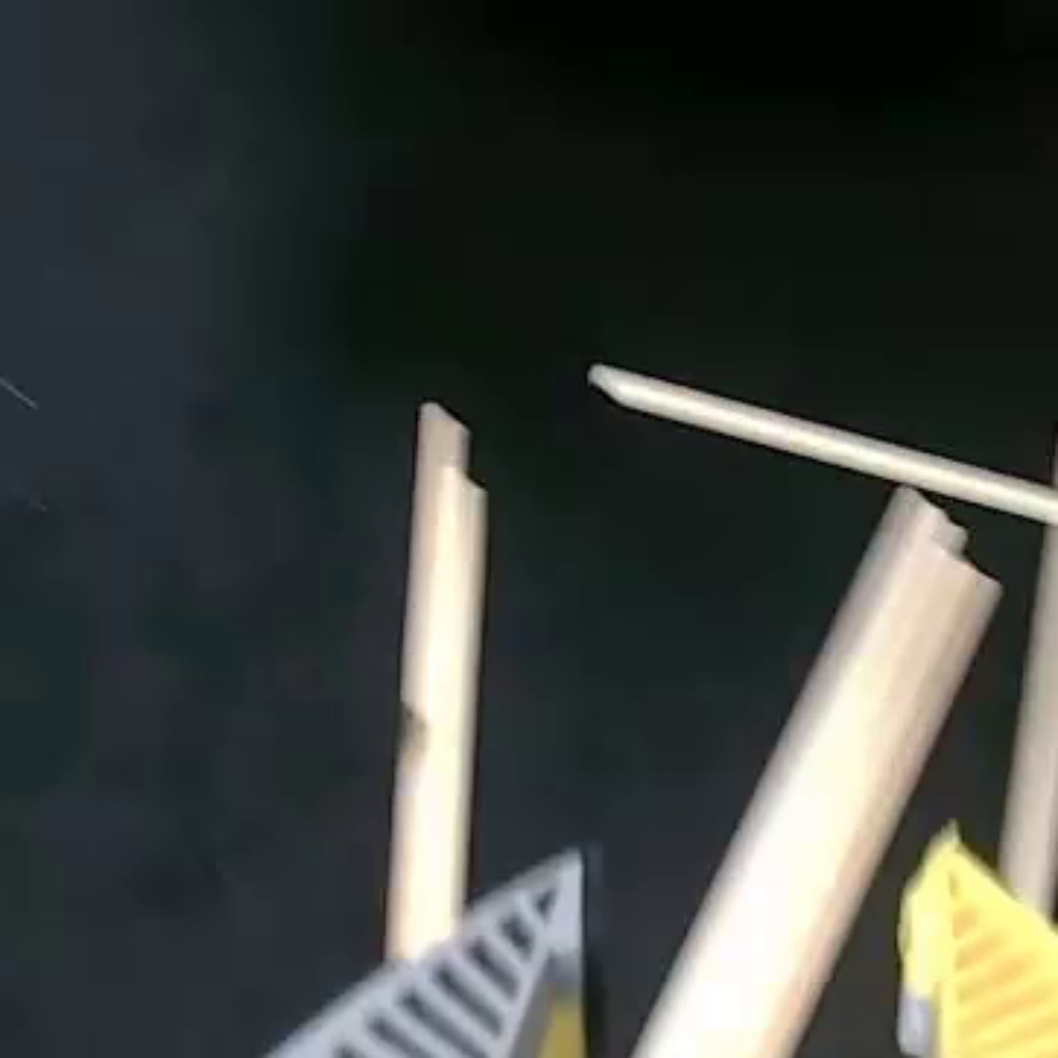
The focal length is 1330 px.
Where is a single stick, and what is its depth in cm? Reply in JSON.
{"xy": [439, 670], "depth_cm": 30.8}
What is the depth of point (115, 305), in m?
0.341
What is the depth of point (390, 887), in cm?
28.9
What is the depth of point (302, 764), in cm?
29.8
